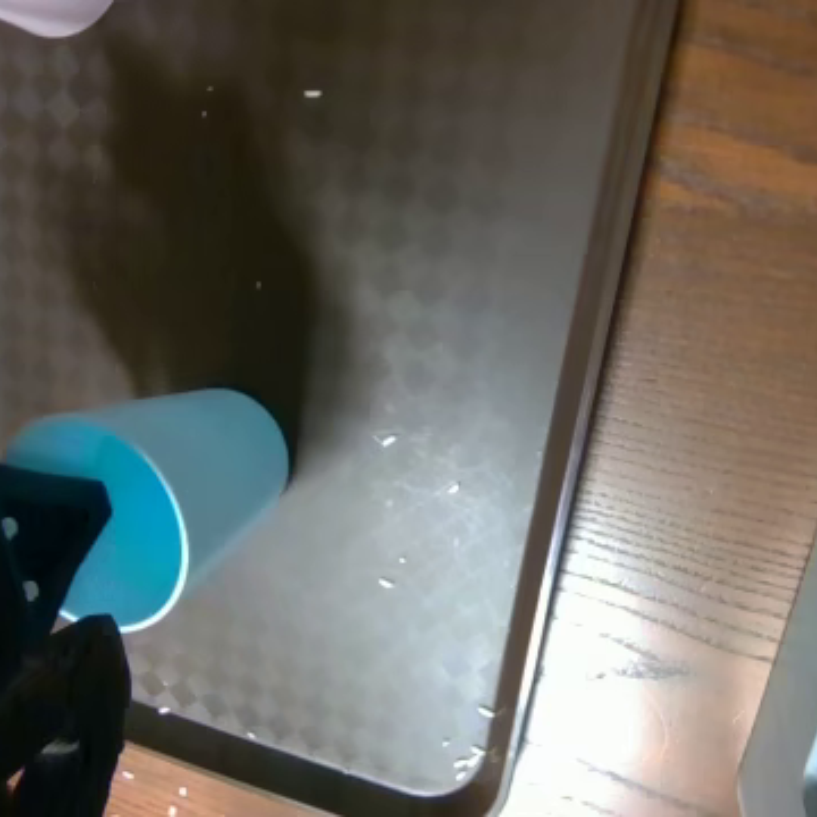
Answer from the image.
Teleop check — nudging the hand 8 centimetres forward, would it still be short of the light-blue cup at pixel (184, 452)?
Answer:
yep
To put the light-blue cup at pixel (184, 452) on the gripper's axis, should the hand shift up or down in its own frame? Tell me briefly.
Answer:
It's down.
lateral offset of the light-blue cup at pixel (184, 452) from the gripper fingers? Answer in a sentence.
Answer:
Relative to the jaws, the side-to-side position of the light-blue cup at pixel (184, 452) is 11.1 centimetres to the left.
